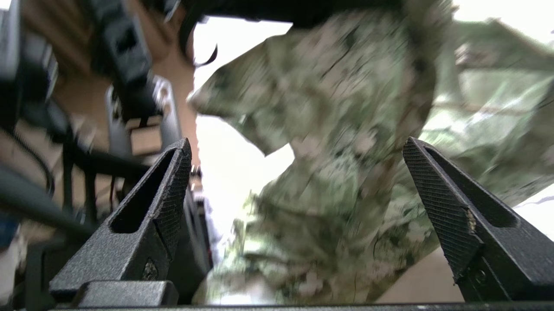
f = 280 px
(1) How far is point (x=388, y=238) from where the picture was taken?
A) 19.3 inches
B) 29.9 inches
C) 46.4 inches
D) 12.4 inches
Solution: A) 19.3 inches
(2) how far is it point (x=258, y=270) to point (x=300, y=271)
A) 3.1 inches
B) 6.0 inches
Solution: A) 3.1 inches
(3) Estimate the camera's range to point (x=258, y=270).
A) 38.5 inches
B) 20.6 inches
C) 72.1 inches
Solution: B) 20.6 inches
(4) how far point (x=397, y=272) from point (x=212, y=269)
A) 13.4 inches
B) 100.3 inches
C) 26.2 inches
D) 51.3 inches
Solution: A) 13.4 inches
